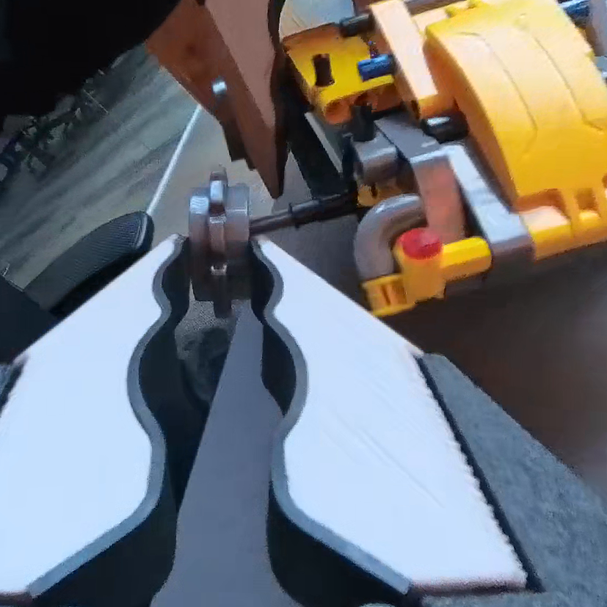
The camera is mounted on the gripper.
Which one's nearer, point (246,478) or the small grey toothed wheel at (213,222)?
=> the small grey toothed wheel at (213,222)
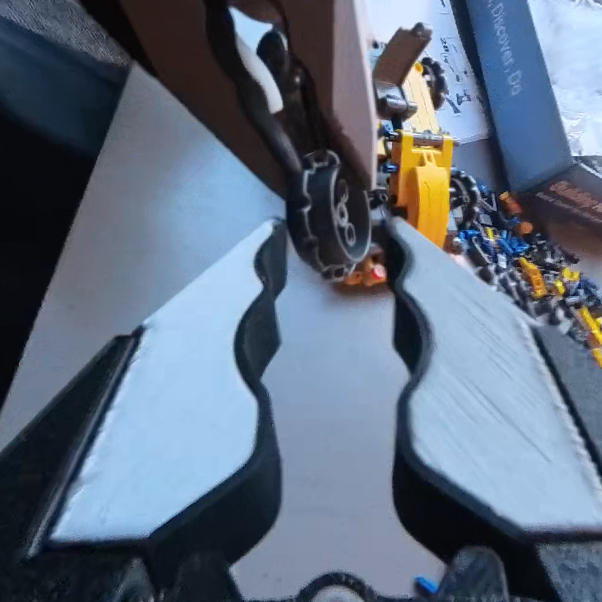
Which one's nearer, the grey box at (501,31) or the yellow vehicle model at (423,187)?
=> the yellow vehicle model
